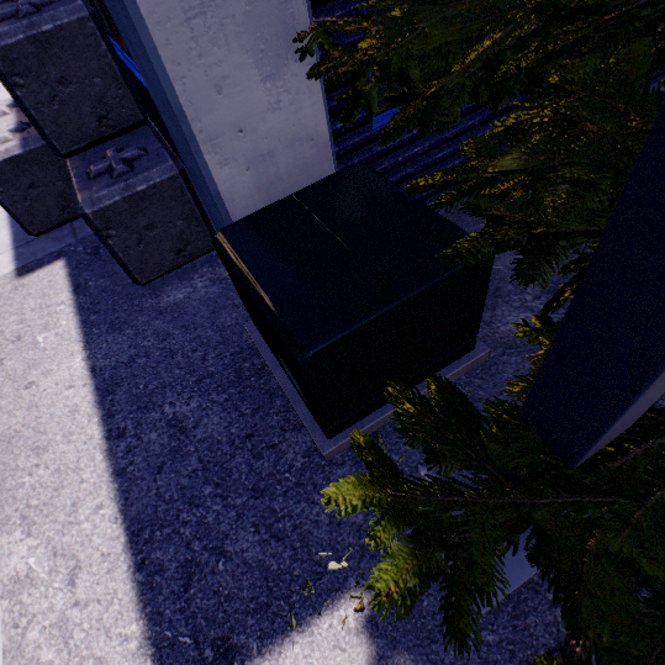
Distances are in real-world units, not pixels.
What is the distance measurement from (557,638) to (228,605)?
1.86 meters

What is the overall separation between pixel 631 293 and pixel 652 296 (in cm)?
3

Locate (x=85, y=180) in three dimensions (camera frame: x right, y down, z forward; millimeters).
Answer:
(-2259, -1371, 3681)

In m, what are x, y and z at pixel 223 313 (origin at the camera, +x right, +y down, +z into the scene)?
(-1.08, -0.17, 3.91)

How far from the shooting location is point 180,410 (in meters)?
3.28

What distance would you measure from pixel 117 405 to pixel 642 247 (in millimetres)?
3764

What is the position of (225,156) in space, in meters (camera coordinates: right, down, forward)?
(-0.72, -1.16, 2.69)

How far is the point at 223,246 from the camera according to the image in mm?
2733

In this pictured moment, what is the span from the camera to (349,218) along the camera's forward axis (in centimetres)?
264

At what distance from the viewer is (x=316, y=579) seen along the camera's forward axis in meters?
2.33

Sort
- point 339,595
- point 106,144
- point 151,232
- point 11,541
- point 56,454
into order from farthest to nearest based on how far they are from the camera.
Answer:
point 106,144 → point 151,232 → point 56,454 → point 11,541 → point 339,595

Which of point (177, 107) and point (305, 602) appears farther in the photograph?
point (177, 107)

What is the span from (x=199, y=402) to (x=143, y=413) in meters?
0.50

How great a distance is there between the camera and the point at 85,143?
13.1 feet

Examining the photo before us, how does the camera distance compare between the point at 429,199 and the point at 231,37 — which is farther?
the point at 429,199

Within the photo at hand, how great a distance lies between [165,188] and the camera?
367 cm

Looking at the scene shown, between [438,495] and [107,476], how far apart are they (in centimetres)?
297

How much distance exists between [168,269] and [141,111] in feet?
5.15

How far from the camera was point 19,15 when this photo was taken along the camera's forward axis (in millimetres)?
3480

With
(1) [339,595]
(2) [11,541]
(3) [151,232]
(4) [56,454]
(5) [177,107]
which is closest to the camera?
(1) [339,595]

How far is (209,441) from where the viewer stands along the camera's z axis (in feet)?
10.0

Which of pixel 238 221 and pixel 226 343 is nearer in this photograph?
pixel 238 221

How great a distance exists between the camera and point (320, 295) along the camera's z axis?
2247 mm
